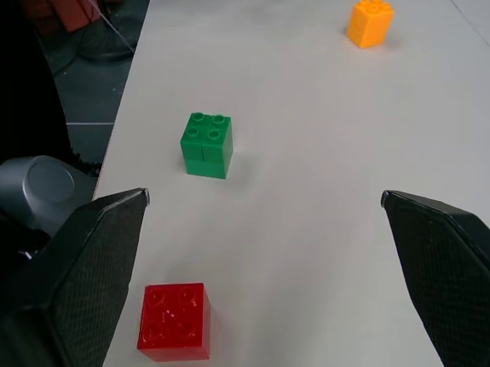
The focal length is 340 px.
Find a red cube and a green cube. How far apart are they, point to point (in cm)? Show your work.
Red cube: pixel (173, 320), depth ≈ 16.4 cm
Green cube: pixel (207, 146), depth ≈ 23.5 cm
Offset in the image plane ≈ 9.2 cm
Depth offset = 23.5 − 16.4 = 7.1 cm
Straight-line distance = √(offset in the image plane² + depth offset²) = √(9.2² + 7.1²) = 11.6 cm
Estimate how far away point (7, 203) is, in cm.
36.9
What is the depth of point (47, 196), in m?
0.39
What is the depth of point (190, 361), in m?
0.18
